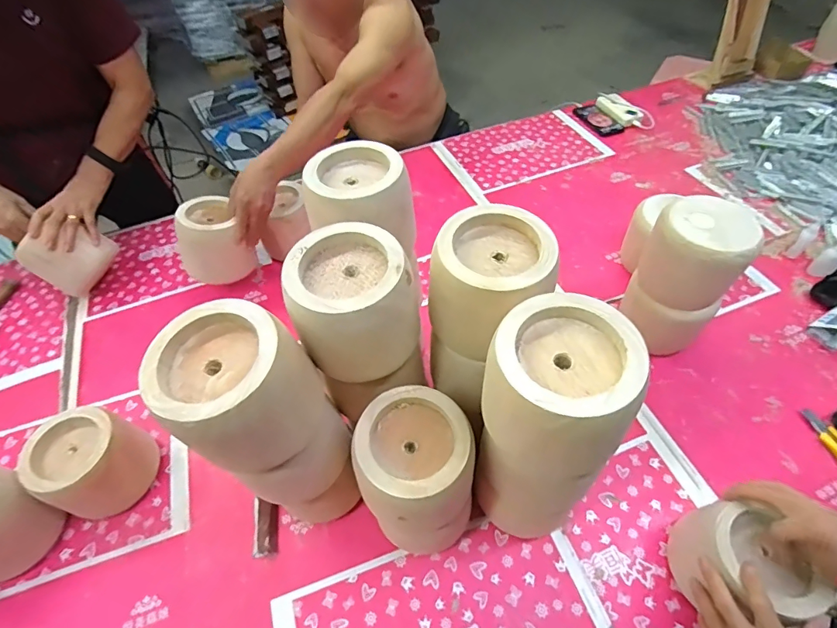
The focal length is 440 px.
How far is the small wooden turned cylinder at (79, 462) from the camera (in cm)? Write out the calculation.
Opposite edges: (32, 434), (147, 491)
Physical span ≈ 19.4 cm
Span in pixels = √((147 - 32)² + (491 - 434)²) = 128 px
Distance = focal length · physical span / span in pixels = 440 · 19.4 / 128 = 66.7 cm
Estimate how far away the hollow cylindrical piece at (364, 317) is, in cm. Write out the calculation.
Opposite edges: (352, 222), (352, 383)
Physical span ≈ 17.3 cm
Span in pixels = 383 - 222 = 161 px
Distance = focal length · physical span / span in pixels = 440 · 17.3 / 161 = 47.3 cm
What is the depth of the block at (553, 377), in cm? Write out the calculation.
Opposite edges: (563, 292), (563, 479)
Physical span ≈ 17.2 cm
Span in pixels = 479 - 292 = 187 px
Distance = focal length · physical span / span in pixels = 440 · 17.2 / 187 = 40.5 cm
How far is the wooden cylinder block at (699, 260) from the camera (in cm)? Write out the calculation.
Opposite edges: (725, 199), (672, 308)
Physical span ≈ 18.7 cm
Span in pixels = √((725 - 672)² + (308 - 199)²) = 121 px
Distance = focal length · physical span / span in pixels = 440 · 18.7 / 121 = 68.0 cm
